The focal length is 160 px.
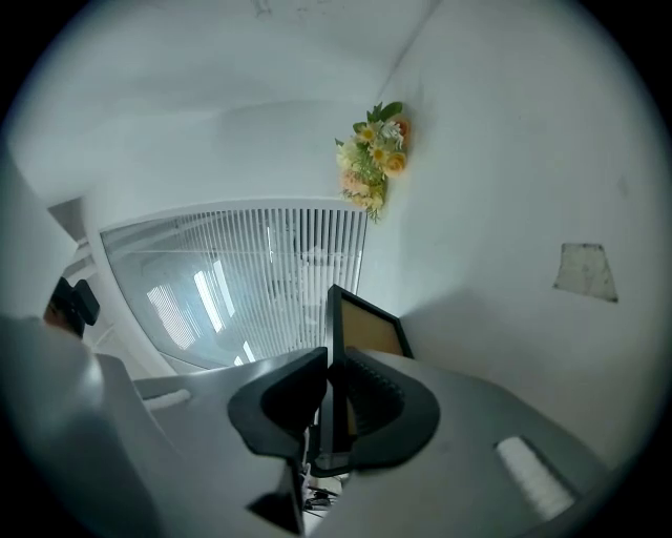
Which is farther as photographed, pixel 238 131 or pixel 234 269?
pixel 234 269

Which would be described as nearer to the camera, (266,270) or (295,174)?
(295,174)

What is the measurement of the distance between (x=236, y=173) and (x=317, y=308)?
1.884ft

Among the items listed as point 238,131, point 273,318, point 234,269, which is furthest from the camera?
point 273,318

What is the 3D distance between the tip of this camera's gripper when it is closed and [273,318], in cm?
66.0

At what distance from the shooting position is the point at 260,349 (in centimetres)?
78.2

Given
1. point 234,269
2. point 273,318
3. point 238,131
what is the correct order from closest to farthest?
point 238,131 < point 234,269 < point 273,318

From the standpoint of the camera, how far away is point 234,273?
574 millimetres

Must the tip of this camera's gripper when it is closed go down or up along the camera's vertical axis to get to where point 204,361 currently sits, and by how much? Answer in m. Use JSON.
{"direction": "down", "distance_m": 0.667}

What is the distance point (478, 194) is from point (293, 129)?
0.501 metres

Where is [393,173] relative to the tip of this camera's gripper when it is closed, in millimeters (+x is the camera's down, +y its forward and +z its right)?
(-194, 105, 92)

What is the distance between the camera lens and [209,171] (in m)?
0.398

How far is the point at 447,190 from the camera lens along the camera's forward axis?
0.398 ft

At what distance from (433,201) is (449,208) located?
0.031 m

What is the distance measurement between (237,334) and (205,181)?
0.732 meters

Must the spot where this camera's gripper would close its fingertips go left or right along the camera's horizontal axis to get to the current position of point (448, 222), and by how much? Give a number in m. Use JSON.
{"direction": "right", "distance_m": 0.108}

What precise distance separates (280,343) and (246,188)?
716 mm

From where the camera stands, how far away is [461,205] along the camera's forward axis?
10.5cm

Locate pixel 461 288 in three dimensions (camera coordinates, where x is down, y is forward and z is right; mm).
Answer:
(16, 106, 98)

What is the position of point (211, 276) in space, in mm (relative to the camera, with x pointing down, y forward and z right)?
(39, 578, -537)

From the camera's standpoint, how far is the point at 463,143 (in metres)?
0.090

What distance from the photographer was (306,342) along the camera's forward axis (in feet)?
2.454

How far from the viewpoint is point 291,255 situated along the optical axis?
0.546 m

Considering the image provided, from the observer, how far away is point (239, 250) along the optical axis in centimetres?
53.4

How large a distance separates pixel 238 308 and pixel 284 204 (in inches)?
20.24

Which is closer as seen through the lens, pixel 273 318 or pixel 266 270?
pixel 266 270

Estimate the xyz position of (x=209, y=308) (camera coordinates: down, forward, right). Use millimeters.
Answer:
(202, 655, -633)
